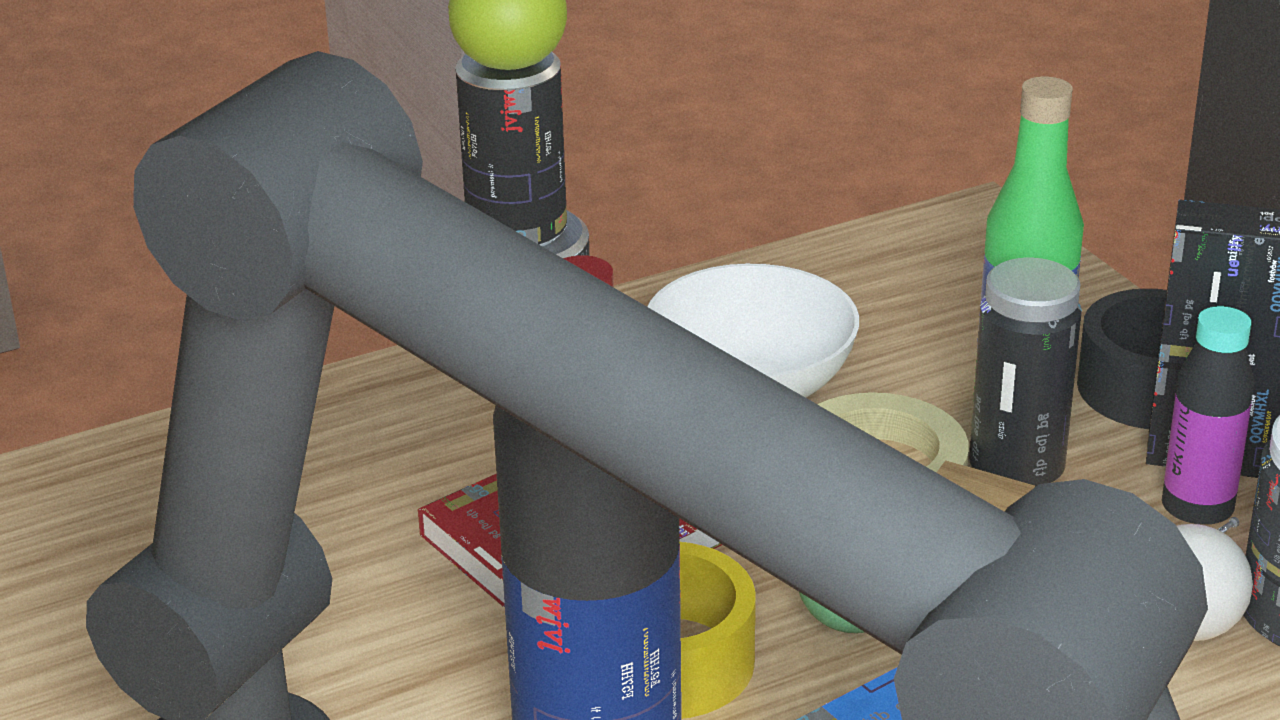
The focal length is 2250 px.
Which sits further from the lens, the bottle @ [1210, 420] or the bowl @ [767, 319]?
The bowl.
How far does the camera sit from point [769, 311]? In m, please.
1.54 m from the camera.
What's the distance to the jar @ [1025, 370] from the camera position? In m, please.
The depth is 1.34 m.
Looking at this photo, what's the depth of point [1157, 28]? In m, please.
Close to 3.93 m.
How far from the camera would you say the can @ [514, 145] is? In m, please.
It's about 1.41 m away.
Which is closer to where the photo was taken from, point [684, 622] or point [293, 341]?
Point [293, 341], by the look of it.
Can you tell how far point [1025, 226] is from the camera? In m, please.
1.38 m.
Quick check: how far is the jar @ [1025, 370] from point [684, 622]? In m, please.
About 0.26 m, straight-line.
